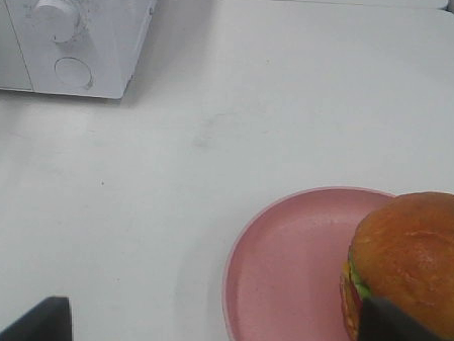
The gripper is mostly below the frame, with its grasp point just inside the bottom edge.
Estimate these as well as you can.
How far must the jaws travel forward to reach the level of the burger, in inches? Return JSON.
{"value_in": 6.6}
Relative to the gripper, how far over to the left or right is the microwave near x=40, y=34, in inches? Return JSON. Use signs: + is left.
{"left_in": 6.0}
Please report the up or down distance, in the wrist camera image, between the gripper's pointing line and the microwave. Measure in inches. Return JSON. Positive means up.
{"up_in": 1.9}
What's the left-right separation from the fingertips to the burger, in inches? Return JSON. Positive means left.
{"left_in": -5.1}
